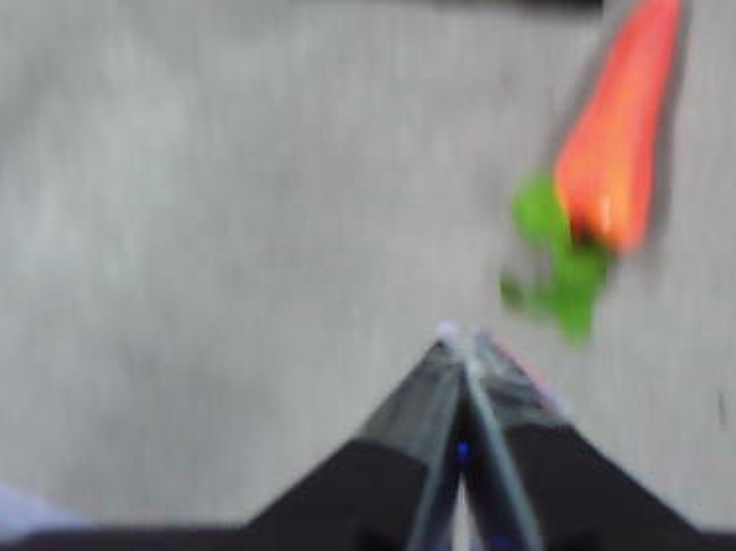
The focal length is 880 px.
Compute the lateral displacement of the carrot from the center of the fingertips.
2.3 in right

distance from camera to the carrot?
about 14.3 in

